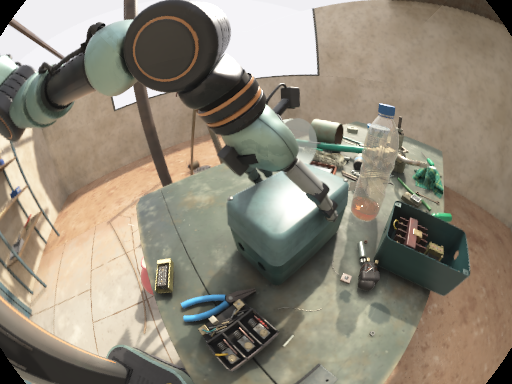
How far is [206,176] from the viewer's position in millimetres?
573

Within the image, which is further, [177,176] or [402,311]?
[177,176]

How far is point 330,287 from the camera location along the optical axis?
23.8 cm

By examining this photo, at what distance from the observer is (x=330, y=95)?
260.2cm

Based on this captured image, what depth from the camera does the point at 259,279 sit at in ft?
0.88

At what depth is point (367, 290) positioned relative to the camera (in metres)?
0.21

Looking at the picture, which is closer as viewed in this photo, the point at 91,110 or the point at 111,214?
the point at 111,214

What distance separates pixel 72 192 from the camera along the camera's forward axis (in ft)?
7.91

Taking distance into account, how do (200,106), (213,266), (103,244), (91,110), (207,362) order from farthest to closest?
(91,110), (103,244), (213,266), (207,362), (200,106)

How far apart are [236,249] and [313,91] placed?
11.010 feet

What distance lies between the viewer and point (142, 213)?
0.44 m

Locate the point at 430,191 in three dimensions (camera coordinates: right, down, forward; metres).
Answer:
(0.563, -0.002, 0.388)

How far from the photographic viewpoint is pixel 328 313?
0.20 m

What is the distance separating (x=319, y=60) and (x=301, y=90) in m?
0.74

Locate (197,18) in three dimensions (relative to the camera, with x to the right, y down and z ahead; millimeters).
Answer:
(-32, -96, 63)

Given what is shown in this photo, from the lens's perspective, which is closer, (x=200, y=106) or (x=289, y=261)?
(x=200, y=106)

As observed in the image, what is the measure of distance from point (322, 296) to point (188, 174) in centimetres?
235.0

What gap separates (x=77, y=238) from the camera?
1.35 meters

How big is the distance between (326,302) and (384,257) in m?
0.12

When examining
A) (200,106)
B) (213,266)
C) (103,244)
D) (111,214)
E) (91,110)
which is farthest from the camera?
(91,110)

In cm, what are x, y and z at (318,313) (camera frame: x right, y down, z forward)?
(8.9, 17.4, 20.6)

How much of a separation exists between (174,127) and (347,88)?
3417 mm

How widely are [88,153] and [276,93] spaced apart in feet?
13.80
